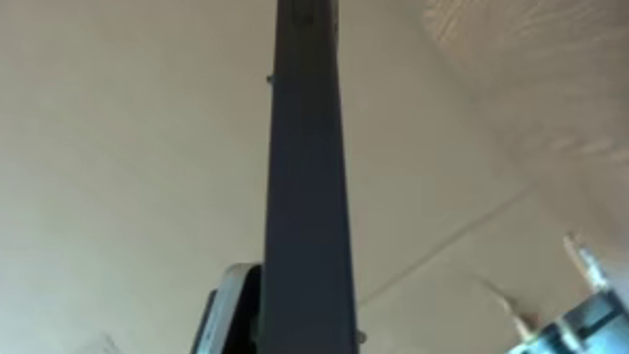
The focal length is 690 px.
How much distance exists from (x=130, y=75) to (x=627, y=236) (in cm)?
59.0

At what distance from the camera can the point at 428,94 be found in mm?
769

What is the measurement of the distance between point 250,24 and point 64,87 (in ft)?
0.793

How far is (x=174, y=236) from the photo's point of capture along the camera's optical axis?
84.0 cm

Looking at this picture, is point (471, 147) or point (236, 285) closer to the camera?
point (236, 285)

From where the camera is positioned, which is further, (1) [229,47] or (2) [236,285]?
(1) [229,47]

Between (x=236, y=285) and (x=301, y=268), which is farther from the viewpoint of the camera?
(x=236, y=285)

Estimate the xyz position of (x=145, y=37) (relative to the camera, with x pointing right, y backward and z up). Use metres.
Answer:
(-0.202, -0.834, 0.166)

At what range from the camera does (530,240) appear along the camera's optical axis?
2.505 feet

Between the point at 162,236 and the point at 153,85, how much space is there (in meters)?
0.182

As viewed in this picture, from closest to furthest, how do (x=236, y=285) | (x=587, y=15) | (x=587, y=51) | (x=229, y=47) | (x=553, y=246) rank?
(x=236, y=285) < (x=587, y=15) < (x=587, y=51) < (x=553, y=246) < (x=229, y=47)

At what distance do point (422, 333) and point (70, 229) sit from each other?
1.466 ft

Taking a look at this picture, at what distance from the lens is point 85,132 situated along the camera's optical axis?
0.847 metres

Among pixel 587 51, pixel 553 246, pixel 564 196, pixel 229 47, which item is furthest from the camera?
pixel 229 47

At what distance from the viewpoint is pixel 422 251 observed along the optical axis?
0.771 m

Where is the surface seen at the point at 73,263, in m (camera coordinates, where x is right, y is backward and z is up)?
(-0.300, -0.855, -0.109)

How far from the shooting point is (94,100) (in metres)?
0.844

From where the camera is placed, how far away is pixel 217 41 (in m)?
0.826

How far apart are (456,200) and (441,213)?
0.86 inches

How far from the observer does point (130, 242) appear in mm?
845

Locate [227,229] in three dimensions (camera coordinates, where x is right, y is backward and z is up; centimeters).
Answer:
(-10.4, -83.1, -6.5)

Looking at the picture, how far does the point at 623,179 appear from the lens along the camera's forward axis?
42.5 cm

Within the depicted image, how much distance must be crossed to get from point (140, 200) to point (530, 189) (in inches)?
17.98
